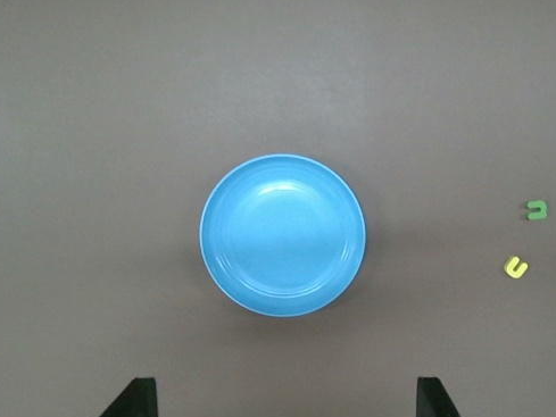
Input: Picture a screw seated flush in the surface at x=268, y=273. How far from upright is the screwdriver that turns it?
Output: around 4 deg
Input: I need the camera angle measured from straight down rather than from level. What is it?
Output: around 7 deg
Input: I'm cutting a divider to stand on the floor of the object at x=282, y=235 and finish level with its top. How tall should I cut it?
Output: around 2 cm
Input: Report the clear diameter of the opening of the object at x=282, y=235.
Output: around 19 cm
